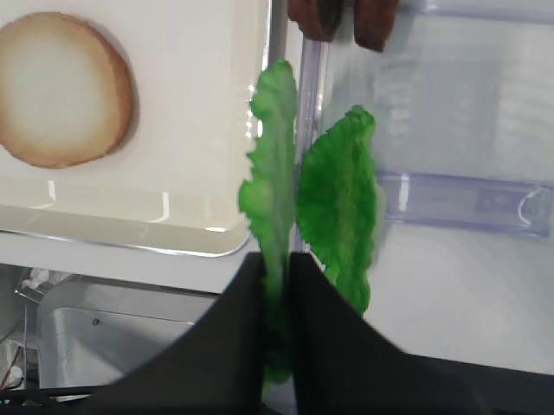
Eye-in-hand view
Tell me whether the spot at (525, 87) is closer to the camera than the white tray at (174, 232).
yes
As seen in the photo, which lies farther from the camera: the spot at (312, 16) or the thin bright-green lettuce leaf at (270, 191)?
That's the spot at (312, 16).
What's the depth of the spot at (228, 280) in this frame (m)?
It's roughly 0.307 m from the lens.
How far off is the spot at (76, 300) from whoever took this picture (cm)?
Somewhere near 59.1 cm.
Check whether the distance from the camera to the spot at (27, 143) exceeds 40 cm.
no
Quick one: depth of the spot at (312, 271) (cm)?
10.5 cm, roughly.
